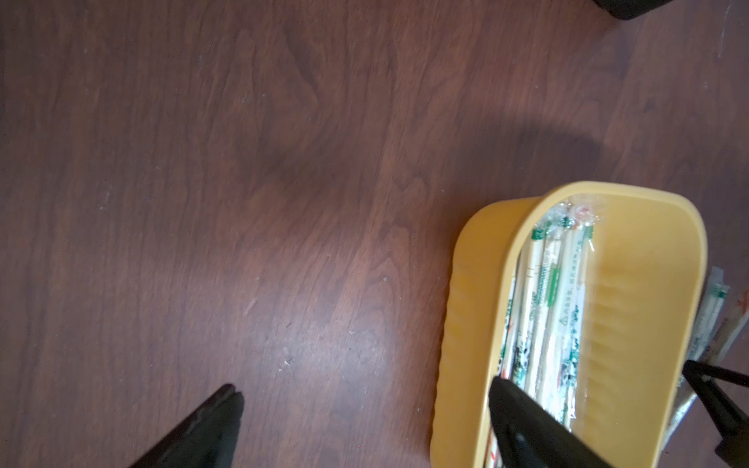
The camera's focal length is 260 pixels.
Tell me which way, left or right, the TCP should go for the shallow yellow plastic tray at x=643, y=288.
right
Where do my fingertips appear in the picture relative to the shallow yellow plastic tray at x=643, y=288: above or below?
below
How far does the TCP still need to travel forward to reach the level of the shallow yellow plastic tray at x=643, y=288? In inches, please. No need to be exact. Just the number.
4
